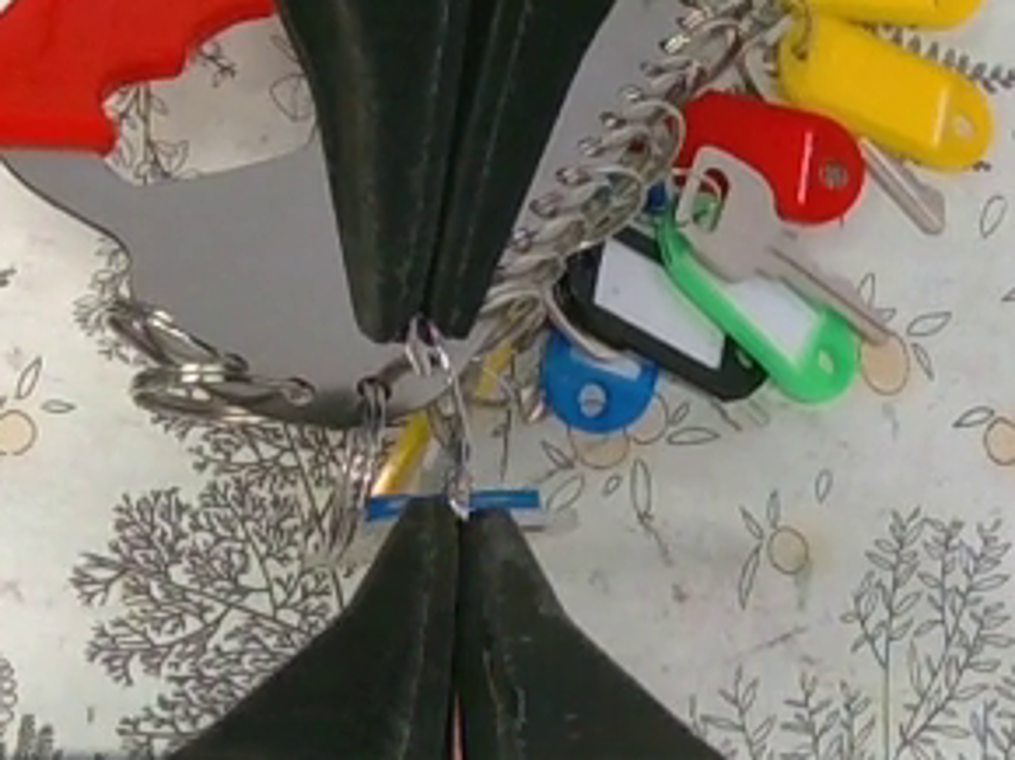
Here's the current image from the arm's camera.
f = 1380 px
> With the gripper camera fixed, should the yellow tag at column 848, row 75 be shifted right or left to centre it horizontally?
left
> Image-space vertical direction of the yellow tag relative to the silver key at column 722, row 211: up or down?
up
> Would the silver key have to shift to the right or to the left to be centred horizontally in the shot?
left
